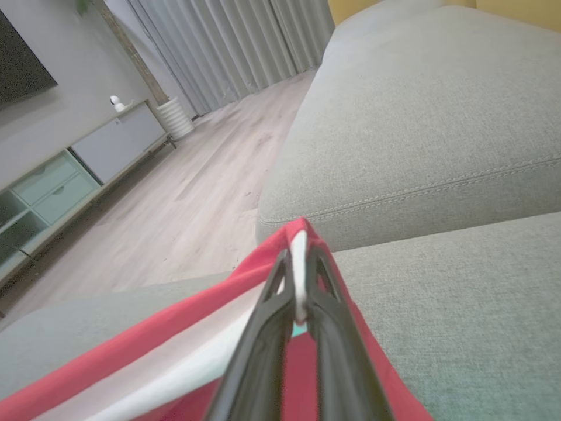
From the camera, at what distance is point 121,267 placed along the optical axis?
1.321 metres

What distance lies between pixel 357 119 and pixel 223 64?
3.394 meters

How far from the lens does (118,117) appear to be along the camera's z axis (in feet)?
7.846

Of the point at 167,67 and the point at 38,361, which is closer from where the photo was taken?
the point at 38,361

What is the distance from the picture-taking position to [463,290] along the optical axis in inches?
6.24

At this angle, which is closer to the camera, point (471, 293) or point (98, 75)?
point (471, 293)

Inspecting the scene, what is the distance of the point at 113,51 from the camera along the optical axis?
9.317ft

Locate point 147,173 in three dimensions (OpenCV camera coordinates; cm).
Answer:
(-114.5, -31.6, 258.8)

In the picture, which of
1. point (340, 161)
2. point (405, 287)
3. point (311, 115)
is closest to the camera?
point (405, 287)

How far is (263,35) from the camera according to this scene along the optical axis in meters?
3.162

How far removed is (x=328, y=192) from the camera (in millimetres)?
376

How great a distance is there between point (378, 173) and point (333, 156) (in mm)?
84

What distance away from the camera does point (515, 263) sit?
15.9cm

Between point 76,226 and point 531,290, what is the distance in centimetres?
269.1

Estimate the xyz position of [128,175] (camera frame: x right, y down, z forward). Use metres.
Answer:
(-1.416, -0.326, 2.807)

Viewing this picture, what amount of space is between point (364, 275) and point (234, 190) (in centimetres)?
129.4

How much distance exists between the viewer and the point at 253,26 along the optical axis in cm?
312.3

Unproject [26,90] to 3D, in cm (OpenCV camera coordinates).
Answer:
(-173.2, -81.3, 205.7)

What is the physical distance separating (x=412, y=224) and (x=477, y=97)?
0.639ft

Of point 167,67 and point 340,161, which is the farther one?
point 167,67

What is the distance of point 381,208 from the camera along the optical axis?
0.337m

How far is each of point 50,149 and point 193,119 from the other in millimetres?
1877

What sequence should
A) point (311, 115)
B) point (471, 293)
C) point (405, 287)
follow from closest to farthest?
point (471, 293) < point (405, 287) < point (311, 115)
